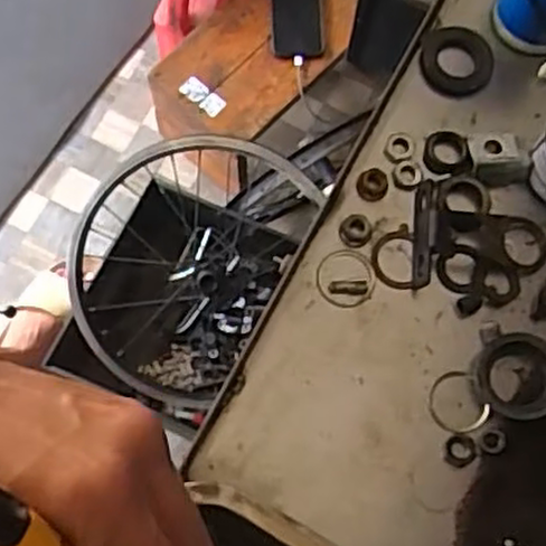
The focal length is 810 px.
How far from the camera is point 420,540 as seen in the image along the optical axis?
425mm

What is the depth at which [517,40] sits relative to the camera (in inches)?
20.34

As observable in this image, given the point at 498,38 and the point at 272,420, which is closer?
the point at 272,420

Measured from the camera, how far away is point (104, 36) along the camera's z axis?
155.3cm

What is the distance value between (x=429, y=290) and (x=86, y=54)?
122.3cm

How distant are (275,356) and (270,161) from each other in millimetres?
629

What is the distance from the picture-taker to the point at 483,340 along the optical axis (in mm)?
460

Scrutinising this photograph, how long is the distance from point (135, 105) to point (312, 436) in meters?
1.17

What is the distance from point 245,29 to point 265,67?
0.08 metres

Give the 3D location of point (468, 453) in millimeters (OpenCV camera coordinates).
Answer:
(106, 98, 441)

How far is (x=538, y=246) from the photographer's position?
1.586ft

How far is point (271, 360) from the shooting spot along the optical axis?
1.487 ft

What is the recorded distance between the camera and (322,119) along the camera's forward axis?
147.0cm

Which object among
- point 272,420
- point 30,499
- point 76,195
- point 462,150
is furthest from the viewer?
point 76,195

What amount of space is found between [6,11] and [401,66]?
1255 mm

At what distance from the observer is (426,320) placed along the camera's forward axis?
466 millimetres

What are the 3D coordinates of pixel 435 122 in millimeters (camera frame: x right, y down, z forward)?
(101, -93, 504)

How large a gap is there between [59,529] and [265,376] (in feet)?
0.69

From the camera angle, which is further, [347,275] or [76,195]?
[76,195]

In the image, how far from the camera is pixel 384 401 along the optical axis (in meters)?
0.45

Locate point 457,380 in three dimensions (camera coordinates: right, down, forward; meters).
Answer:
(0.103, 0.060, 0.454)

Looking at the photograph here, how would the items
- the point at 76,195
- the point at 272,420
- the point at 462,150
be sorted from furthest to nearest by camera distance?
the point at 76,195, the point at 462,150, the point at 272,420
